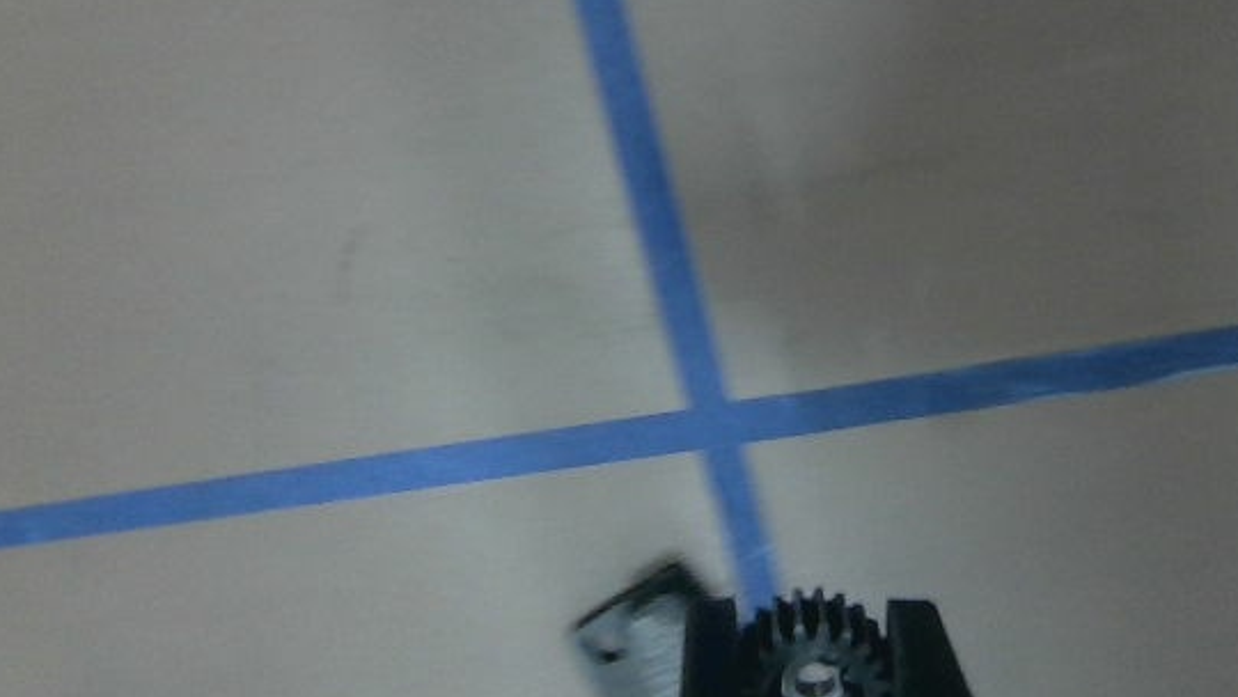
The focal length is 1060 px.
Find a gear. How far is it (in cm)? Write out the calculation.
Position in the image: (817, 668)
Opposite edges: (743, 679), (887, 673)
Size in the image = √((887 − 743)² + (679 − 673)²) = 144 px
True size ≈ 1.9 cm
Depth = focal length × true size / size in the image = 1060 × 1.9 / 144 = 14.0 cm
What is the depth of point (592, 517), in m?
0.244
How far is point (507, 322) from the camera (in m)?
0.233
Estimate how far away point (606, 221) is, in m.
0.226
